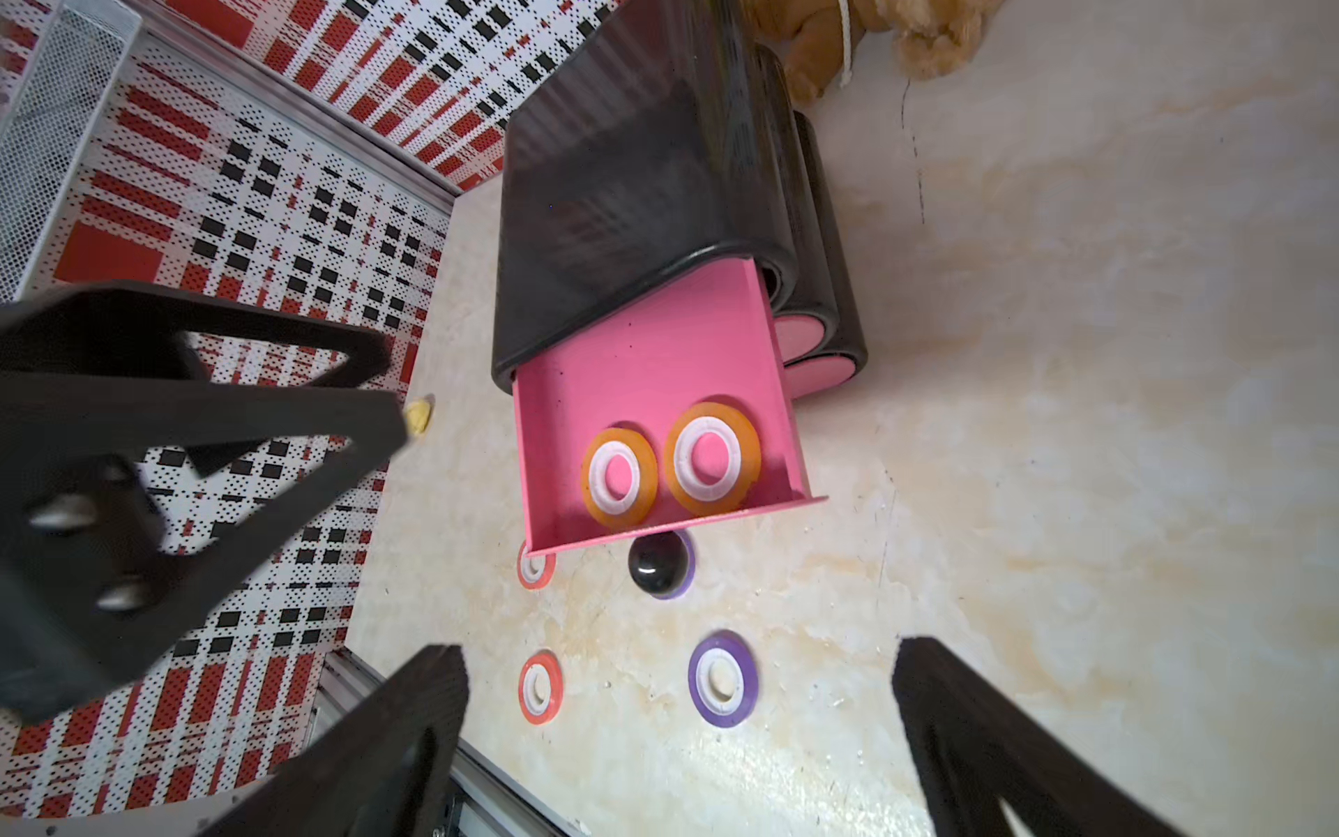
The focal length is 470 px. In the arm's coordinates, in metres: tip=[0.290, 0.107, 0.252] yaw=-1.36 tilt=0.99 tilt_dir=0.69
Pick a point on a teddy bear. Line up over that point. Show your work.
Teddy bear: pixel (941, 36)
Going straight down, the gripper lands at: (913, 636)
Offset right in the image ~ 0.088 m
Offset up in the image ~ 0.375 m
Image right, in the arm's axes = (cos(yaw), sin(yaw)) = (cos(-1.36), sin(-1.36)) = (0.209, -0.978)
Image up, in the arm's axes = (-sin(yaw), cos(yaw)) = (0.978, 0.209)
Move = offset right * image right + offset up * image up = 0.088 * (0.209, -0.978) + 0.375 * (0.978, 0.209) = (0.385, -0.008) m
Goal = tip + move = (0.290, 0.107) + (0.385, -0.008) = (0.675, 0.099) m
Length of the move = sqrt(0.385**2 + (-0.008)**2) = 0.385 m
Lined up already (within 0.02 m)? 0.385 >= 0.02, so no
